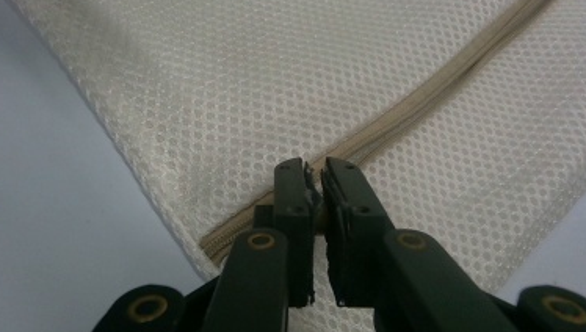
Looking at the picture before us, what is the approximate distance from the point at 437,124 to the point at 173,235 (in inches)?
3.77

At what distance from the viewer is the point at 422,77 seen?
0.424ft

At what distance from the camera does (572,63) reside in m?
0.144

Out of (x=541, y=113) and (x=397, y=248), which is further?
(x=541, y=113)

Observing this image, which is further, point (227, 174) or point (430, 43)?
point (430, 43)

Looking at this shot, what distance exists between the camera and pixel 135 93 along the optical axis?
0.336 ft

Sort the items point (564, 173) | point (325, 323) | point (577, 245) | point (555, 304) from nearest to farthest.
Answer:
1. point (555, 304)
2. point (325, 323)
3. point (564, 173)
4. point (577, 245)

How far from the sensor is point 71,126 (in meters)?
0.117

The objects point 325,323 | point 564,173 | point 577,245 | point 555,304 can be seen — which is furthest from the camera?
point 577,245

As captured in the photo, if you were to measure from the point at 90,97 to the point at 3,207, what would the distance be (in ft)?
0.149

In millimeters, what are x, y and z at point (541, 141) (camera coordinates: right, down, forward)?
(87, -8, 120)

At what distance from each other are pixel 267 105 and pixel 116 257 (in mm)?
68

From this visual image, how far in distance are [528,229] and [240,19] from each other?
0.119 metres

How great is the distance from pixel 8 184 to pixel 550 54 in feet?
0.703

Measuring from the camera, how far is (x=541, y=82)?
139mm

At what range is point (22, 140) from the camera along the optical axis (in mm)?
113

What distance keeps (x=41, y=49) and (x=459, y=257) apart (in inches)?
6.15

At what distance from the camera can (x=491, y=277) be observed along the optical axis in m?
0.097

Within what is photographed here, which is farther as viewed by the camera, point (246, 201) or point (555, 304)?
point (246, 201)

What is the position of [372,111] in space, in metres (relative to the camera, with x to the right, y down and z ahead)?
(0.027, -0.018, 0.116)

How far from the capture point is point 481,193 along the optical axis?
0.107 metres

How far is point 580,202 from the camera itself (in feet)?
0.472

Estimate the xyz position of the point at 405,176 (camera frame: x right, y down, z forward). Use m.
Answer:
(0.035, 0.003, 0.108)
